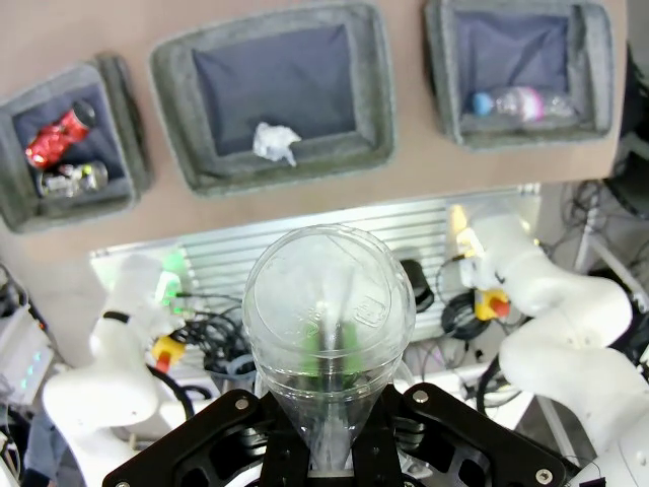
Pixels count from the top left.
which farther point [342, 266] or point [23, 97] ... point [23, 97]
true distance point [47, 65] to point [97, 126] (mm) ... 143
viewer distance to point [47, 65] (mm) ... 402
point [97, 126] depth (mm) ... 469
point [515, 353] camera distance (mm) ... 501
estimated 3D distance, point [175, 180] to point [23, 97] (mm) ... 306
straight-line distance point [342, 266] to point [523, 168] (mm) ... 595
